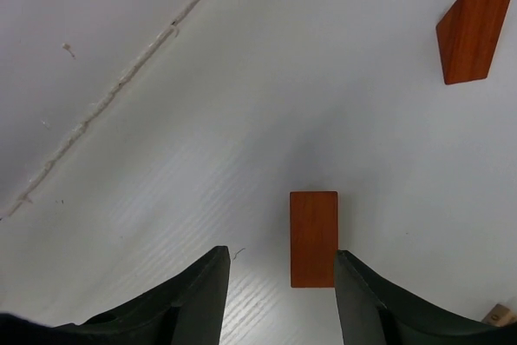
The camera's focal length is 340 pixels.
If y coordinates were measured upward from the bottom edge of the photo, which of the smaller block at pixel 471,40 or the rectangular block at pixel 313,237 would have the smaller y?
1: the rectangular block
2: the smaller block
1: the rectangular block
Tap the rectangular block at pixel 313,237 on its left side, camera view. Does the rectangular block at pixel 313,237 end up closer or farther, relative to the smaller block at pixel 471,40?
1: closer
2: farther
1: closer
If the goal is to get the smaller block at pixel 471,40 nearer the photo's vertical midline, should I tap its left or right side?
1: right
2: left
1: right
